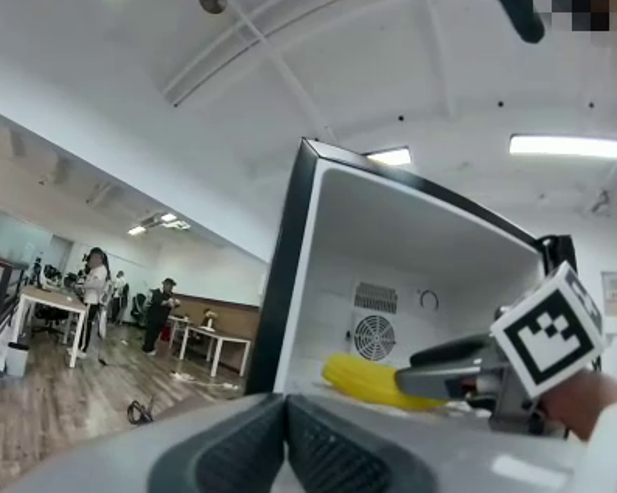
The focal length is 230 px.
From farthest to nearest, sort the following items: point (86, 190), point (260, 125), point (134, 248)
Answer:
point (134, 248), point (86, 190), point (260, 125)

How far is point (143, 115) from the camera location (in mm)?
2235

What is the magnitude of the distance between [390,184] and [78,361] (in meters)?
3.69

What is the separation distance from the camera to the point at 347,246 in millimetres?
393

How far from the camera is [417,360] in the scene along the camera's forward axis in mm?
272

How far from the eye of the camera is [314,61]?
209.5cm

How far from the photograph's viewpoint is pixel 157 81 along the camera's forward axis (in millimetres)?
2268

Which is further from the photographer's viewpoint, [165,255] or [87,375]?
[165,255]

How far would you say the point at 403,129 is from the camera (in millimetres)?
2669

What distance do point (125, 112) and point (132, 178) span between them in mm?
783

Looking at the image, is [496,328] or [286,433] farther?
[496,328]

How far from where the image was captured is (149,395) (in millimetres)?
1884

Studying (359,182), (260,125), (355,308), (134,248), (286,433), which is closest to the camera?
(286,433)

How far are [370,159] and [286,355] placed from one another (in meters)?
0.22

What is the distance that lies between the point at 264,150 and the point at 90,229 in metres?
4.04

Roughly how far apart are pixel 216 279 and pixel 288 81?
12.593 ft

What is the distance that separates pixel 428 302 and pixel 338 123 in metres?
2.82

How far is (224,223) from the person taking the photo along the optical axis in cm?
340.0

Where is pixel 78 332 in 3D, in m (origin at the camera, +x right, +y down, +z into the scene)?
(-2.562, 0.888, 1.783)

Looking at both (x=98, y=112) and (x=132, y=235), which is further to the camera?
(x=132, y=235)

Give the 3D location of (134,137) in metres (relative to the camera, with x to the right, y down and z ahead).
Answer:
(-1.923, -1.307, 2.163)

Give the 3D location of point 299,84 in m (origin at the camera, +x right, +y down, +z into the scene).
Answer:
(-0.067, -1.735, 2.299)

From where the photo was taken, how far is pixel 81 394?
1.29 metres
